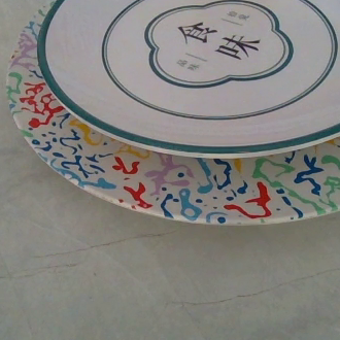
Pointing the fingers straight at the green-ringed plate near (231, 40) calls for a shift of 4.2cm right and 2.8cm up.
The along-axis distance from the fingertips to the green-ringed plate near (231, 40) works out to 17.3cm.
